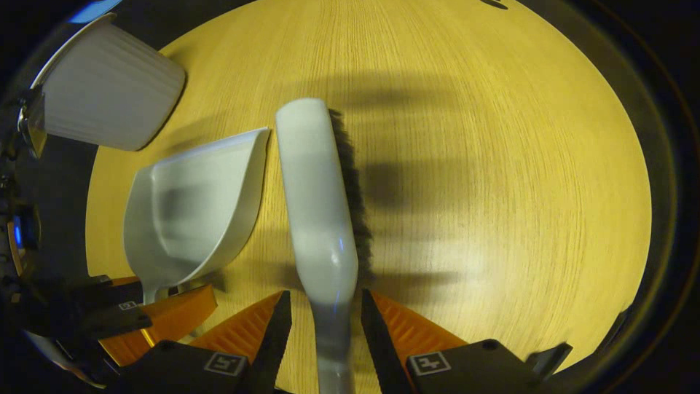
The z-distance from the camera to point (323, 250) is 11.6 cm.
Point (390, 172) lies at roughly 15.1 cm from the camera.
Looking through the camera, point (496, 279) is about 12.9 cm away.
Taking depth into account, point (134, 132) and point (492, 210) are 35.4 cm apart.
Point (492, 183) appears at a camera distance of 13.7 cm.
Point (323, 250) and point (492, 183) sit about 12.1 cm from each other.
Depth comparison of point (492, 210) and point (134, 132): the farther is point (134, 132).
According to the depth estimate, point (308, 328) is 14.9 cm from the camera.
